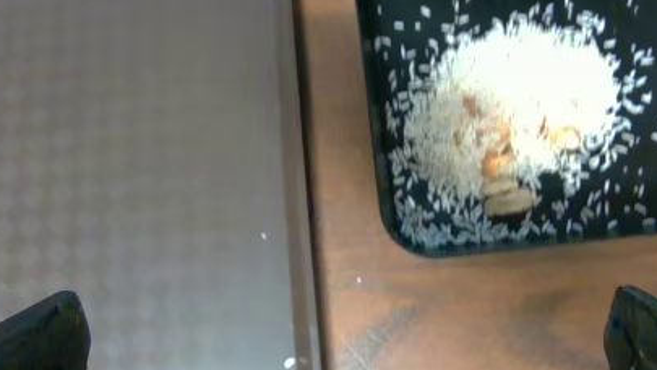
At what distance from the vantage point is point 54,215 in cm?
31.8

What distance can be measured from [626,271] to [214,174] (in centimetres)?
23.6

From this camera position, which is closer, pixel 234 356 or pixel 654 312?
pixel 654 312

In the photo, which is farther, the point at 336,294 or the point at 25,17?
the point at 25,17

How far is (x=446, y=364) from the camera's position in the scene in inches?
11.18

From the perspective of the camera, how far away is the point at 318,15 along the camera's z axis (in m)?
0.332

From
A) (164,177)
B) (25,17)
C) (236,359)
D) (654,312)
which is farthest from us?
(25,17)

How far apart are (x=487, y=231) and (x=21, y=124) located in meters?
0.292

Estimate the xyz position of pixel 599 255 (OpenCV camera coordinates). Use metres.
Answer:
(0.147, 0.038, 0.286)

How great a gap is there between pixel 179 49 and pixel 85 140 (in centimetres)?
8.1

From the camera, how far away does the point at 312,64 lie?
1.069ft

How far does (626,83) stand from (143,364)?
316mm

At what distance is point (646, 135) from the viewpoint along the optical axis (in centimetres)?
29.3

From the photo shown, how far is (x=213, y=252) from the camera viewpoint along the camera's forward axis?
0.999 feet

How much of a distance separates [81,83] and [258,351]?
20.1 cm

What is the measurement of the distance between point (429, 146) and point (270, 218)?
0.100 metres

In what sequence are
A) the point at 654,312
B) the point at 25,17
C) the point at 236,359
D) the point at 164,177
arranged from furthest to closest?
the point at 25,17, the point at 164,177, the point at 236,359, the point at 654,312

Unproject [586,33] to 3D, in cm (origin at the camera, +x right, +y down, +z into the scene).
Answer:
(15.6, -9.1, 30.8)

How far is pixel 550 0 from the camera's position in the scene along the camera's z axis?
0.315 meters

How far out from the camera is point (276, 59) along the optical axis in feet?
1.067

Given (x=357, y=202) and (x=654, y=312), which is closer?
(x=654, y=312)

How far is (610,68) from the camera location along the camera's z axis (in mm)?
302

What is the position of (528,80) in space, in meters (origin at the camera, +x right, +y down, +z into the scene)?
(0.117, -0.061, 0.301)
